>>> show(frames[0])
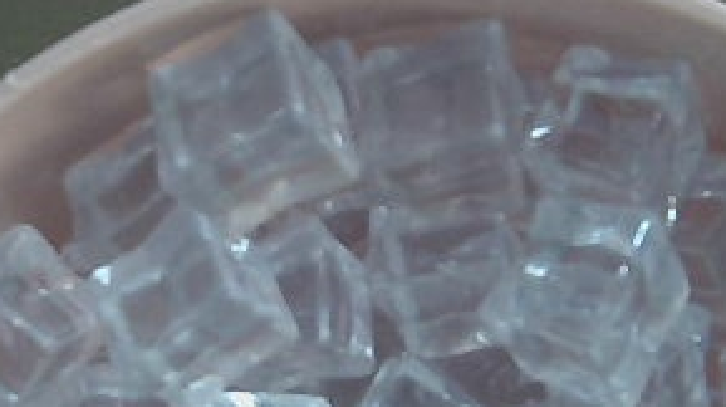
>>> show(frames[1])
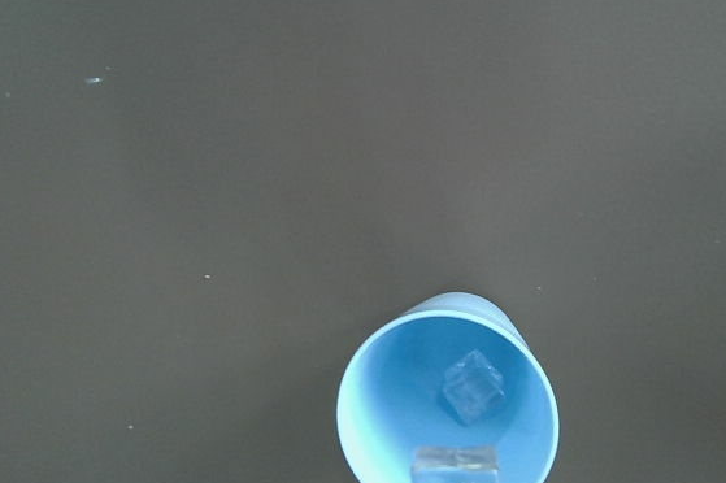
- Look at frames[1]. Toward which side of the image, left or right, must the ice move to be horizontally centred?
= left
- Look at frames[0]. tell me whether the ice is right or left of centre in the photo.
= left
